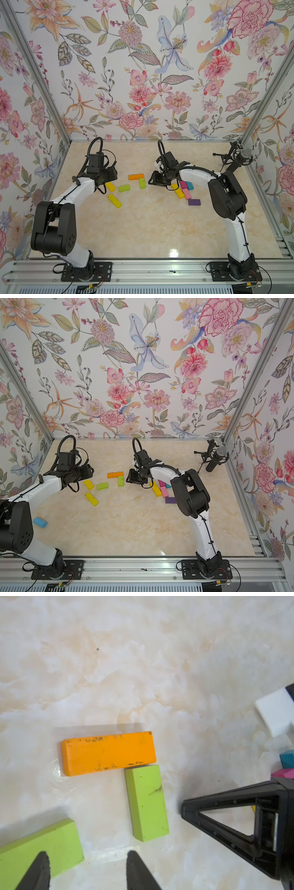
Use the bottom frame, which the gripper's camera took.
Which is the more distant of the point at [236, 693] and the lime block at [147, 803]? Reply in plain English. The point at [236, 693] is further away.
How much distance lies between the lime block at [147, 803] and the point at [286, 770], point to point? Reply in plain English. Somewhere around 9.0in.
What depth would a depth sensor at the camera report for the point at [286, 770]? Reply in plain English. The depth is 13.1in.
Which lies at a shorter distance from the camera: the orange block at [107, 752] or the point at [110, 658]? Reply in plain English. The orange block at [107, 752] is closer to the camera.
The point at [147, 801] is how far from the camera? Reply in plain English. 7.3in from the camera.
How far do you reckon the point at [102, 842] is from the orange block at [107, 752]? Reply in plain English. Estimated: 2.9in.
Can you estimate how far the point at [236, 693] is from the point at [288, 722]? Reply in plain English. 5.9in or so.
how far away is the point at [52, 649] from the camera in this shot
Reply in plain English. Roughly 6.6in.
